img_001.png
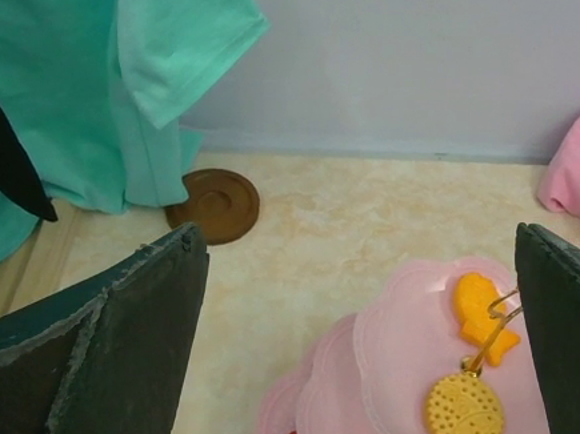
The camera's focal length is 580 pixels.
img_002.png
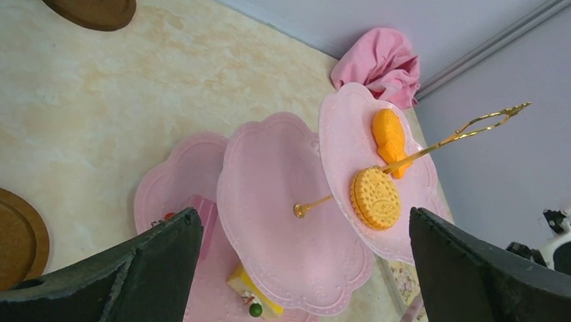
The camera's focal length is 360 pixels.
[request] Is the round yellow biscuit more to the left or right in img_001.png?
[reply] Right
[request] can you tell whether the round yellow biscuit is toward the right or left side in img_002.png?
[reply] Right
